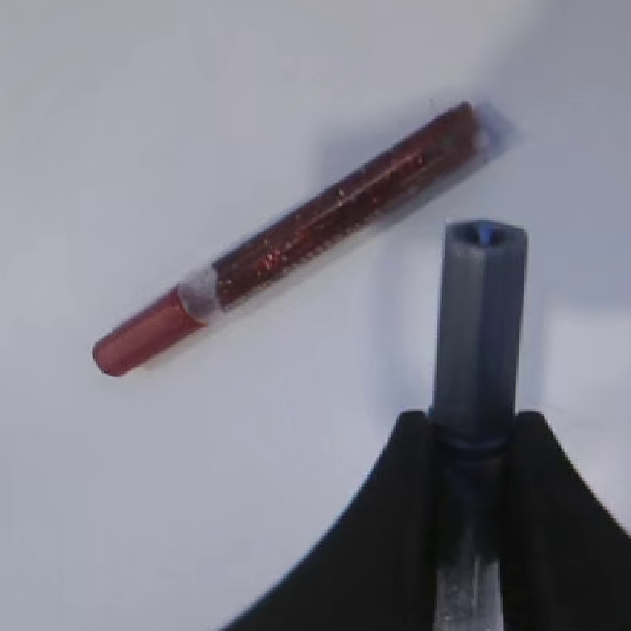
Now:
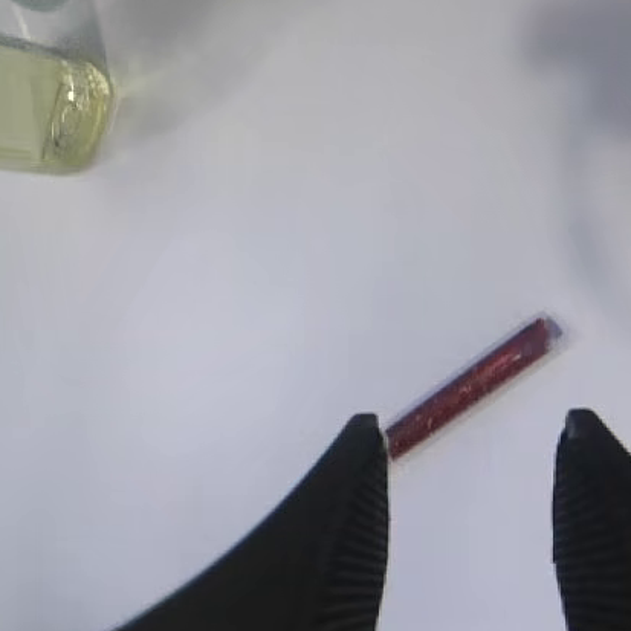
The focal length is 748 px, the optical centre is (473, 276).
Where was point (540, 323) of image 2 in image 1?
[465, 110]
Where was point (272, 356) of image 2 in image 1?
[40, 147]
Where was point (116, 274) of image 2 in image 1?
out of view
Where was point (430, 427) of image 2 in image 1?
[286, 255]
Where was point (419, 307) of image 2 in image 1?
[283, 84]
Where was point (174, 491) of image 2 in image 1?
out of view
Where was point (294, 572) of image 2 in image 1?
on the gripper
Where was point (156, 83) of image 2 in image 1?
out of view
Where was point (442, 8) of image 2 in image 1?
out of view
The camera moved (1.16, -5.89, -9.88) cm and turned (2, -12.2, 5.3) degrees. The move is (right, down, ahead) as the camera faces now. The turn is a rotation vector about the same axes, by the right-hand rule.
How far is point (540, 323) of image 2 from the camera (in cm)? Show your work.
Same point in image 1: (465, 110)
Lens distortion: small
Corrected for the turn = (465, 110) rotated by (-2, 12.2, -5.3) degrees = (611, 128)
Parallax in y = 128 − 323 = -195 px
Pixels from centre = 128 − 276 = -148 px
Depth = (focal length × move down − pixels from centre × move ahead) / parallax = (748 × (-5.89) − (-148) × (-9.88)) / (-195) = (-4405.72 − 1462.24) / (-195) = -5867.96 / (-195) = 30.1 cm
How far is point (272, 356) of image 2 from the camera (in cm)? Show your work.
Same point in image 1: (40, 147)
Lens distortion: small
Corrected for the turn = (40, 147) rotated by (-2, 12.2, -5.3) degrees = (225, 214)
Parallax in y = 214 − 356 = -142 px
Pixels from centre = 214 − 276 = -62 px
Depth = (focal length × move down − pixels from centre × move ahead) / parallax = (748 × (-5.89) − (-62) × (-9.88)) / (-142) = (-4405.72 − 612.56) / (-142) = -5018.28 / (-142) = 35.3 cm
